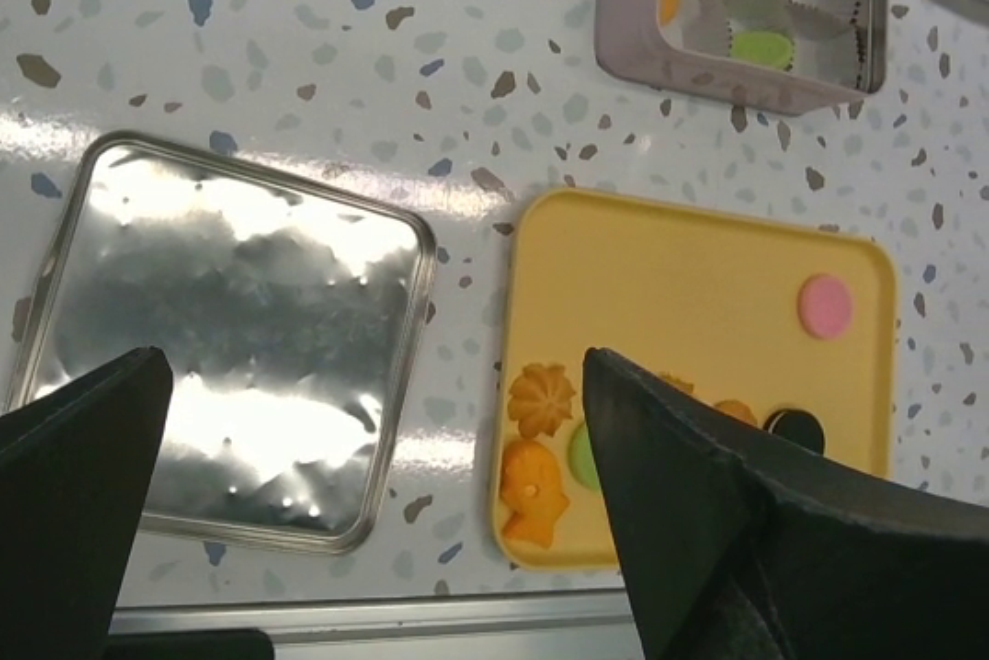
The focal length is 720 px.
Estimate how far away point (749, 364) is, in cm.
47.2
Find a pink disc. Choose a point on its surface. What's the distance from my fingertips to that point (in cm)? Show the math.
Where the fingertips would meet: pixel (372, 363), depth ≈ 14.8 cm
Pink disc: pixel (824, 304), depth ≈ 48.9 cm
Ahead = object depth - fingertip depth = 48.9 - 14.8 = 34.1 cm
Right of the fingertips ≈ 29.2 cm
Down from the fingertips ≈ 1.6 cm
Straight-line distance = √(ahead² + right² + down²) = √(34.1² + 29.2² + 1.6²) = 44.9 cm
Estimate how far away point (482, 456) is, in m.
0.408
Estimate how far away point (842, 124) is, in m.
0.514
